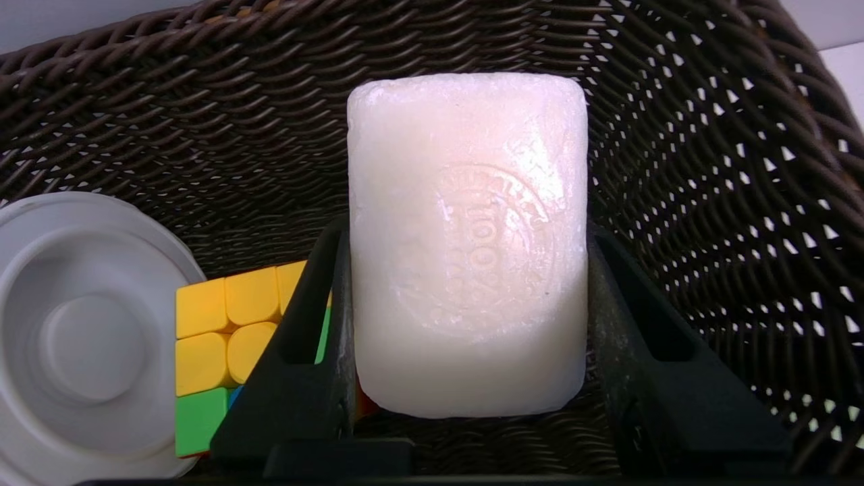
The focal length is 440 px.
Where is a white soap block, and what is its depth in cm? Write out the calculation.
Pixel: (465, 244)
Edge pixels: (465, 74), (474, 416)
Size in pixels = √((474 − 465)² + (416 − 74)²) = 342 px
True size ≈ 8.7 cm
Distance = focal length × true size ÷ size in pixels = 440 × 8.7 ÷ 342 = 11.2 cm
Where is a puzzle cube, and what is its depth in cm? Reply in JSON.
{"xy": [222, 337], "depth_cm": 14.4}
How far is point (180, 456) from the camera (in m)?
0.134
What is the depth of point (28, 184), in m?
0.173
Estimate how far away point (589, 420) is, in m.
0.177
